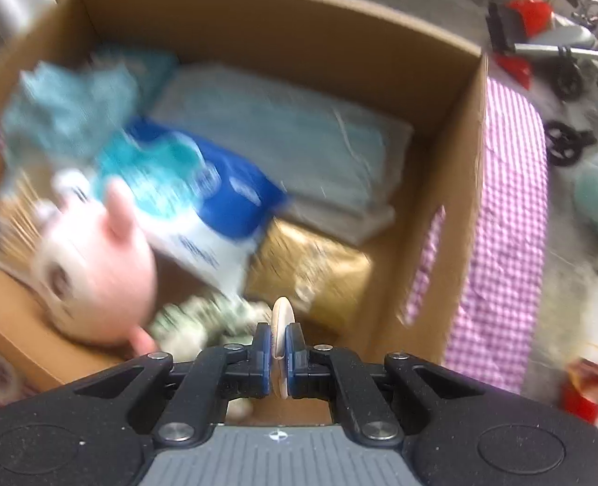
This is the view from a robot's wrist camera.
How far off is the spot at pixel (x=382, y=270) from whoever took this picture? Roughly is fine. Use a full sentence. In this image, the depth of the spot at pixel (x=382, y=270) is roughly 25 cm.
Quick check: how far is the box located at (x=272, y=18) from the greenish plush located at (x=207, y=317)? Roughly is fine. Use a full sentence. Measured point to point, the box located at (x=272, y=18) and the greenish plush located at (x=207, y=317) are 21 cm apart.
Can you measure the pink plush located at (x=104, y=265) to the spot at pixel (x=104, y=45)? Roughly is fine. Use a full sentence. The direct distance between the pink plush located at (x=104, y=265) and the spot at pixel (x=104, y=45) works out to 28 cm.
